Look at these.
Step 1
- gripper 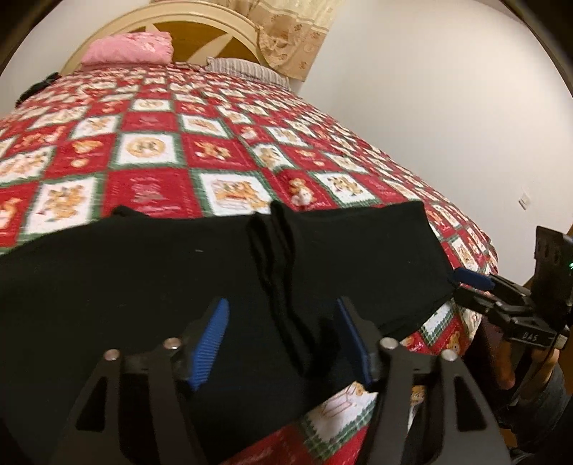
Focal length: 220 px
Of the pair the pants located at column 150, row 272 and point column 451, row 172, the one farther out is point column 451, row 172.
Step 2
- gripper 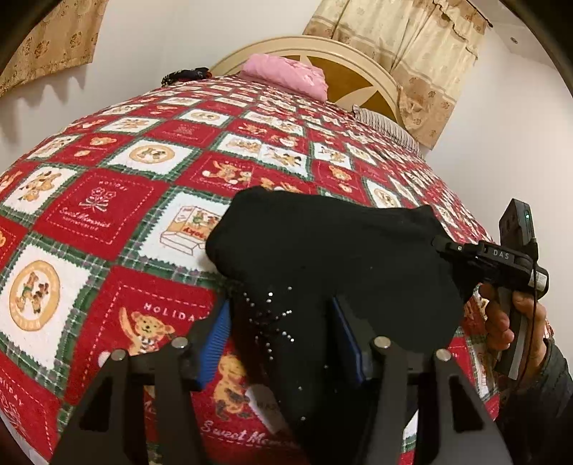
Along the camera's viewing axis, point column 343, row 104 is 144.2 centimetres out.
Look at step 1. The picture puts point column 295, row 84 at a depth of 160.9 centimetres.
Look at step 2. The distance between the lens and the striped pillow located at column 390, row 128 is 128.8 centimetres.
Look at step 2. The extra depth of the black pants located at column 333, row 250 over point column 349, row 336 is 5.7 centimetres.
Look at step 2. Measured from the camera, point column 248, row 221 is 13.0 centimetres away.
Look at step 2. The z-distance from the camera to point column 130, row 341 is 8.6 centimetres.
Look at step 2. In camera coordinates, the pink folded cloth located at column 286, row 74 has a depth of 102.9 centimetres.
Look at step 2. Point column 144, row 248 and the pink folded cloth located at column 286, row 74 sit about 137.6 centimetres from each other.
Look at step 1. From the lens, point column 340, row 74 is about 163.1 centimetres away.
